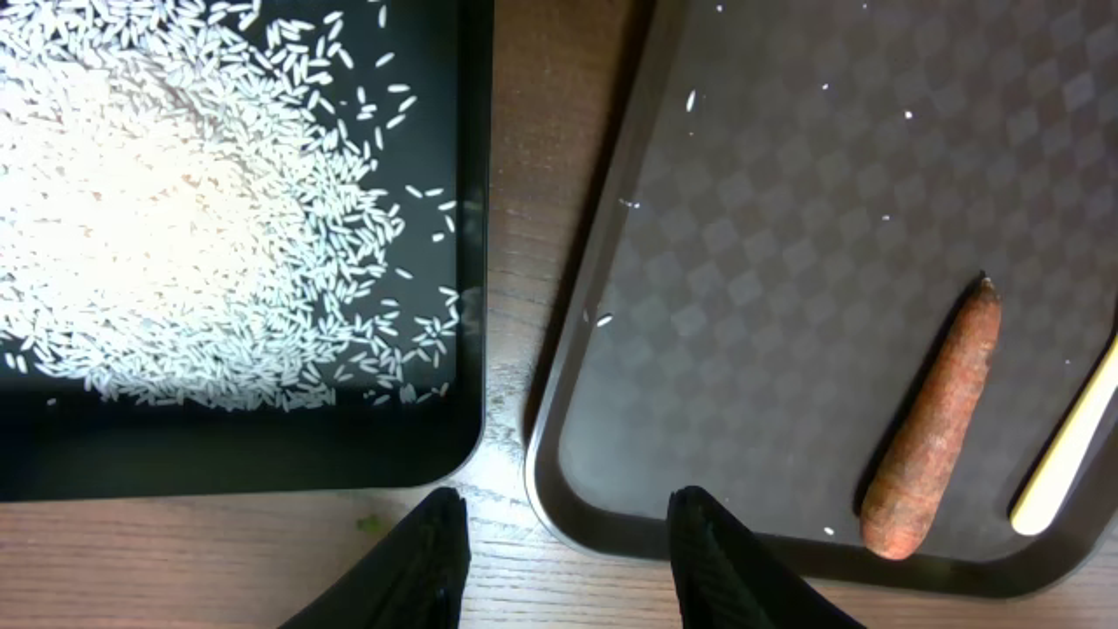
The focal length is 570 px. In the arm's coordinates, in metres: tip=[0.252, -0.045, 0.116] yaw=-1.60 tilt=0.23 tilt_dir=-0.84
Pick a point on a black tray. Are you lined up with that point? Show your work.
Black tray: at (88, 448)
Where the gripper would land: (504, 304)
Error right in the image ≈ -0.144 m
Error up in the image ≈ -0.042 m
Image right, in the arm's axes = (cos(yaw), sin(yaw)) = (cos(-1.60), sin(-1.60)) = (-0.029, -1.000)
Image up, in the arm's axes = (-sin(yaw), cos(yaw)) = (1.000, -0.029)
Move = error right · image right + error up · image up = -0.144 · (-0.029, -1.000) + (-0.042) · (1.000, -0.029) = (-0.038, 0.145) m
New position = tip + move = (0.252, -0.045) + (-0.038, 0.145) = (0.214, 0.100) m
Length of the move = √((-0.038)² + 0.145²) = 0.150 m
Lined up (within 0.02 m)? 0.150 ≥ 0.02, so no
